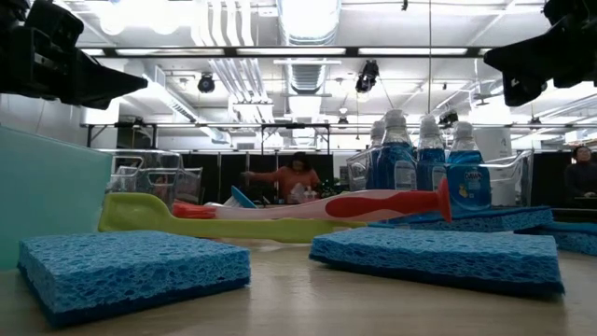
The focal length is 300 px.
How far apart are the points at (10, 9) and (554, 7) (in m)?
0.657
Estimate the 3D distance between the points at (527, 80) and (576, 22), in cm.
7.9
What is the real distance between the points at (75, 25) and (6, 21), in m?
0.072
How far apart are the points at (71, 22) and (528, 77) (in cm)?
55.5
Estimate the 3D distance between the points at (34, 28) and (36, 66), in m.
0.079
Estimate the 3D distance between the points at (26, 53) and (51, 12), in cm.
9.6
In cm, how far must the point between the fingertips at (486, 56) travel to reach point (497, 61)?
1.4
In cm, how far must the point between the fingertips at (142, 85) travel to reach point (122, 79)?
2.3
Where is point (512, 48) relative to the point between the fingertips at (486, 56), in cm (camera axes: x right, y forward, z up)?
2.2, -1.2, 0.5
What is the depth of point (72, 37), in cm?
39.6
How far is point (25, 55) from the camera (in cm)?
29.6
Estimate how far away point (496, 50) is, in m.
0.340
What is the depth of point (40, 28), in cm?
35.6
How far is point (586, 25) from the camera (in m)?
0.312
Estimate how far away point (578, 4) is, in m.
0.332
